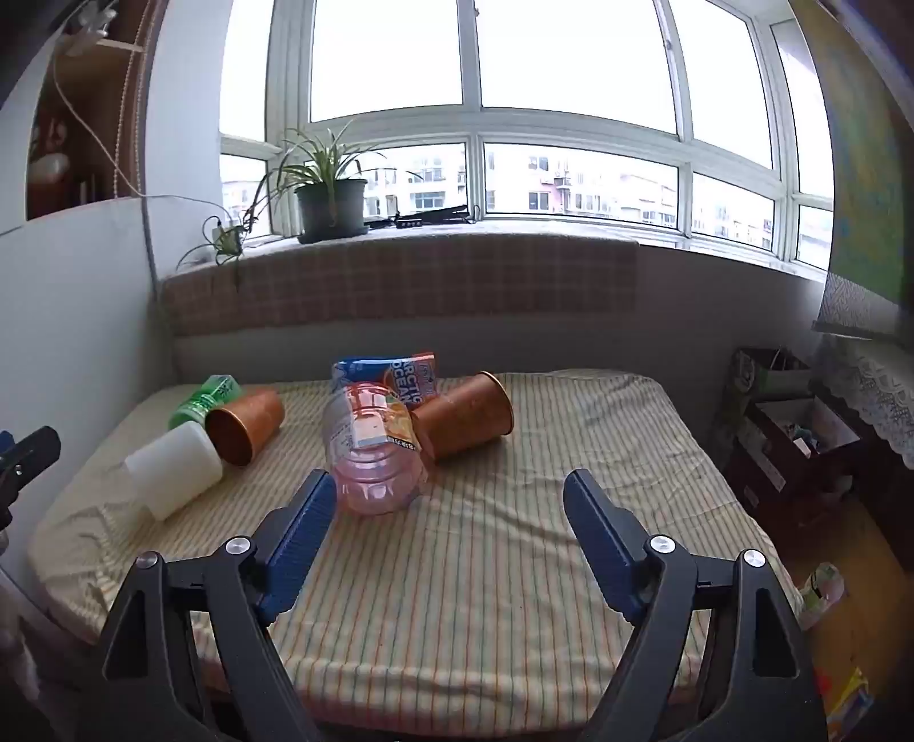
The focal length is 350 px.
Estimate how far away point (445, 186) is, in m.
1.147
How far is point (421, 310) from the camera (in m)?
0.550
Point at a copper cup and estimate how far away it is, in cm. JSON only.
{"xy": [264, 413], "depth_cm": 34.2}
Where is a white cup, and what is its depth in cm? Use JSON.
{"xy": [179, 464], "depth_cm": 24.8}
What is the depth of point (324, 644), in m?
0.167
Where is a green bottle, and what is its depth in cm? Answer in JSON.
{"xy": [217, 390], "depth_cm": 37.2}
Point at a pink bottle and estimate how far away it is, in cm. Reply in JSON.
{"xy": [376, 464], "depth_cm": 26.2}
